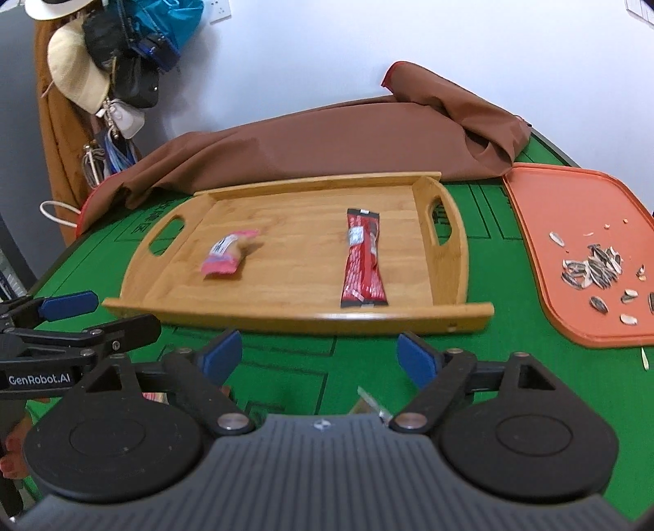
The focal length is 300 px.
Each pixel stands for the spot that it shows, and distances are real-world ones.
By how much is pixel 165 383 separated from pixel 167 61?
90.9 centimetres

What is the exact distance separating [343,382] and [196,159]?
450 mm

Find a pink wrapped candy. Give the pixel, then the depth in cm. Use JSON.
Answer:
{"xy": [229, 257], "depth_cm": 29.2}

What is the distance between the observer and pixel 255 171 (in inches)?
18.19

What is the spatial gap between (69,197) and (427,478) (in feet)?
3.99

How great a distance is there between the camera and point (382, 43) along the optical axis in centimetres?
71.1

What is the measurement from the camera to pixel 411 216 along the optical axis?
33.7 cm

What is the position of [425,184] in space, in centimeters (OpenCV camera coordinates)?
(13.0, -9.7, 36.5)

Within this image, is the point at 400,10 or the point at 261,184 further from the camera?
the point at 400,10

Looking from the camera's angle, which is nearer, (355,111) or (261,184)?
(261,184)

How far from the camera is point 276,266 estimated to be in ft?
1.00

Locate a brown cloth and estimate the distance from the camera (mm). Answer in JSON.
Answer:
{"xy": [348, 135], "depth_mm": 467}

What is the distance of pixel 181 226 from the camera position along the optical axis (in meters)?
0.44

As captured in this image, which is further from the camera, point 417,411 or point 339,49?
point 339,49

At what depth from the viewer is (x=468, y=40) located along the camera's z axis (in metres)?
0.63

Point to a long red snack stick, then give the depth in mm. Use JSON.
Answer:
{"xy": [363, 259], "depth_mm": 262}

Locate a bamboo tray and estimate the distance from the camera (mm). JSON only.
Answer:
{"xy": [286, 323], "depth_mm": 232}

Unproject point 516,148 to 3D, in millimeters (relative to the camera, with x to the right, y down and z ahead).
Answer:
(324, -188, 413)

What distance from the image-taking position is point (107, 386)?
0.07m

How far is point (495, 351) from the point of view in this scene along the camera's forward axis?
0.20 metres

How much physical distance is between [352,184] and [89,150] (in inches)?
35.48

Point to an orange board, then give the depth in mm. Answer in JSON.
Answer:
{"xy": [572, 229], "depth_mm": 277}
